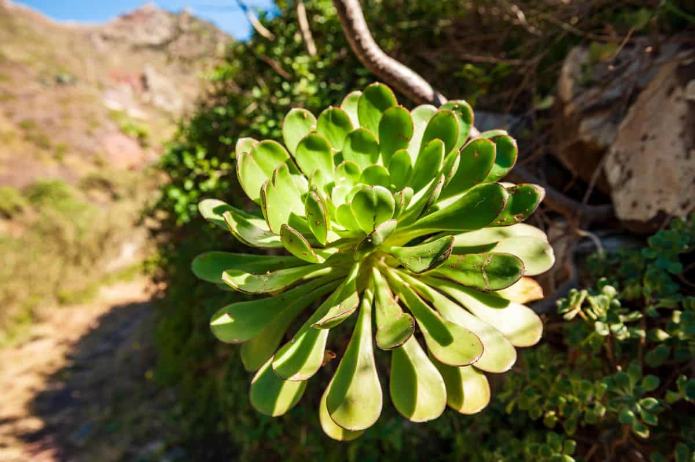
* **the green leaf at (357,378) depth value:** 28.6cm
